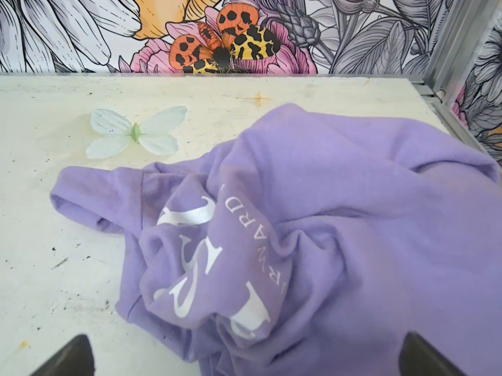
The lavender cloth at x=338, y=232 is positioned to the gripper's right.
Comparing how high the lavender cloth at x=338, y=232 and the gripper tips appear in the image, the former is higher.
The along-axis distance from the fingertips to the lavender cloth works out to 6.1 centimeters.
